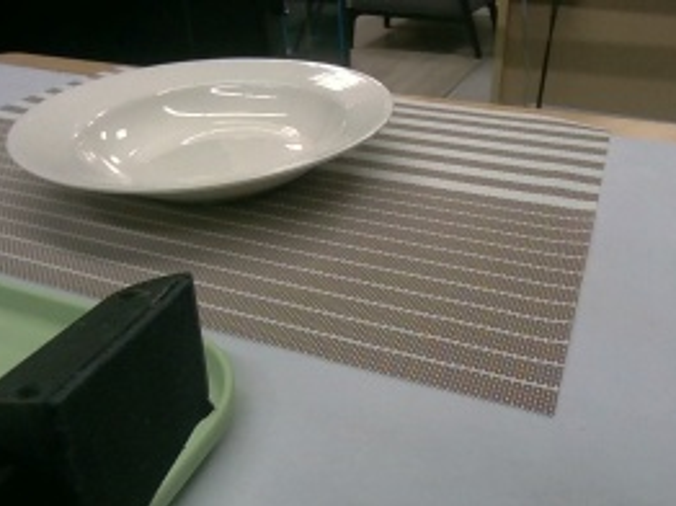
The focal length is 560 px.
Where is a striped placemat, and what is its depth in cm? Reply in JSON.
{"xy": [396, 267], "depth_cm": 26.3}
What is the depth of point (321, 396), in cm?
20.0
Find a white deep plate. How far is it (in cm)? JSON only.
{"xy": [199, 130], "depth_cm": 37.4}
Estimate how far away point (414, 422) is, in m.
0.190
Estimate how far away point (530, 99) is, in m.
1.469
